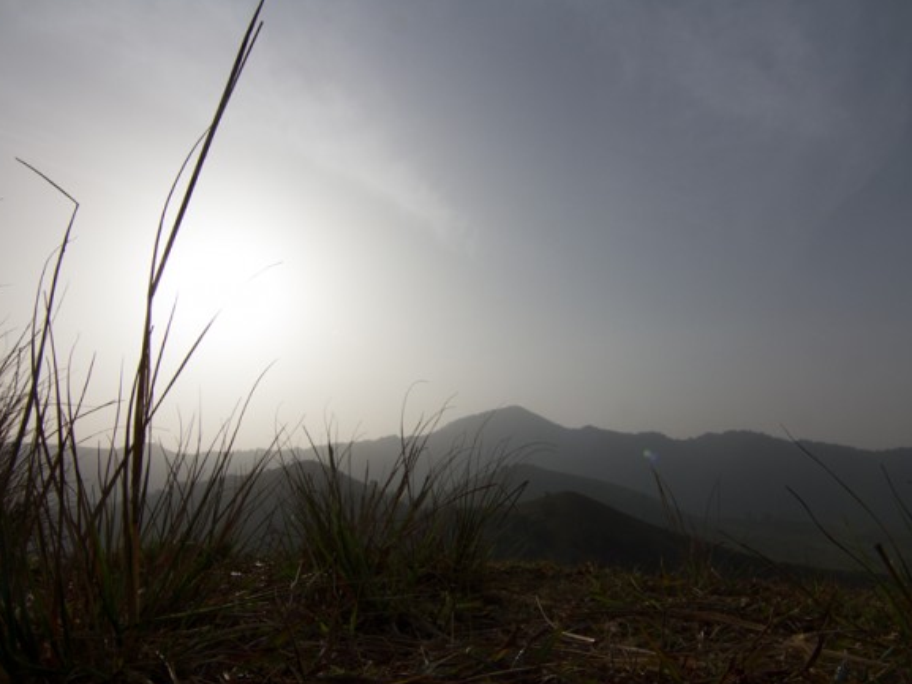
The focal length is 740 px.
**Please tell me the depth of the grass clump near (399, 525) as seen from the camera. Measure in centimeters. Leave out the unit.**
157

